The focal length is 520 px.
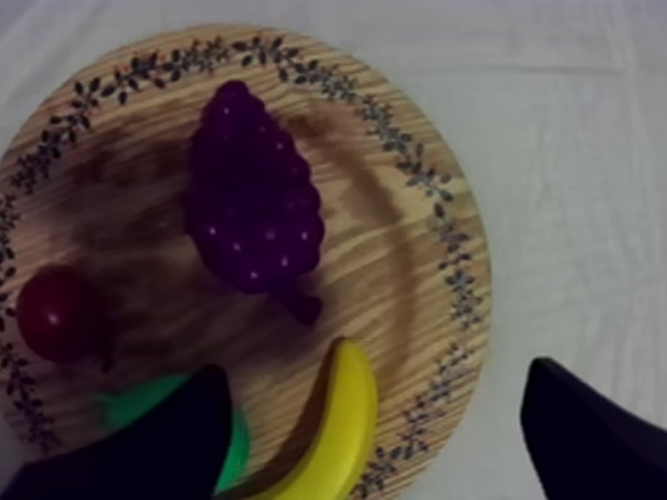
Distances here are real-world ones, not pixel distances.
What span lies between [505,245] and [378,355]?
115mm

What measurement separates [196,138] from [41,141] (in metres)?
0.10

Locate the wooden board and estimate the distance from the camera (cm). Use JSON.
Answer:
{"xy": [386, 240], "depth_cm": 31.9}

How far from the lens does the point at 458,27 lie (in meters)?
0.34

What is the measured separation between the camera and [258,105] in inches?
11.53

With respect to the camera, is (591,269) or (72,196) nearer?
(72,196)

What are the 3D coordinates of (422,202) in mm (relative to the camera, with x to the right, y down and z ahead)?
(56, -30, 318)

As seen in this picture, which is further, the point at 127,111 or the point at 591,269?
the point at 591,269

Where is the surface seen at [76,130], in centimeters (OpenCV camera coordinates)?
(-15.7, -7.2, 28.0)

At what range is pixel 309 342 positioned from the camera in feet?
1.02

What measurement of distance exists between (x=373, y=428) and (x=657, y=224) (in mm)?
283

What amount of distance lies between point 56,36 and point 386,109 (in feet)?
0.74

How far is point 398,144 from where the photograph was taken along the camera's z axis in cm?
31.5

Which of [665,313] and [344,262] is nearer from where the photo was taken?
[344,262]

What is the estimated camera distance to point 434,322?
0.32 metres

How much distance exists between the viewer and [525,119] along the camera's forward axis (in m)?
0.35

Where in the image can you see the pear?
(140, 400)

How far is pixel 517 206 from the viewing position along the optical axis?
342mm

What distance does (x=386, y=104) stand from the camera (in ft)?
1.03
